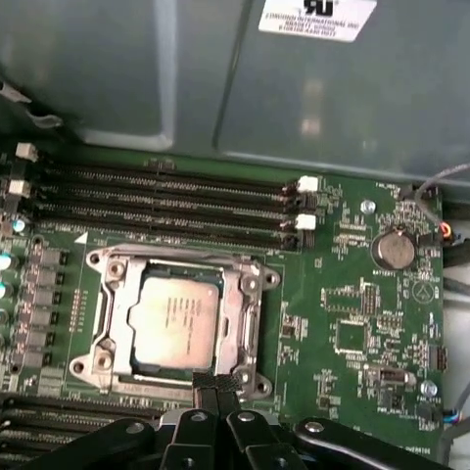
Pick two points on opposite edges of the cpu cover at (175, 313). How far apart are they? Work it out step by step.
Actual size ~ 6.8 cm
Endpoints: (169, 383), (181, 248)
Size in the image = sqrt((181 - 169)**2 + (383 - 248)**2) = 136 px
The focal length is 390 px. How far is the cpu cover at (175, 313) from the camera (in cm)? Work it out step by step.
Distance = focal length * actual size / size in the image = 390 * 6.8 / 136 = 19.5 cm
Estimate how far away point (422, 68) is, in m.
0.128
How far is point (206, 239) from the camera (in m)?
0.208
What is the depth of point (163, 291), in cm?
19.6
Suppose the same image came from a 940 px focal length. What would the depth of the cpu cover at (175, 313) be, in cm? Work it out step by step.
Distance = focal length * actual size / size in the image = 940 * 6.8 / 136 = 47.0 cm
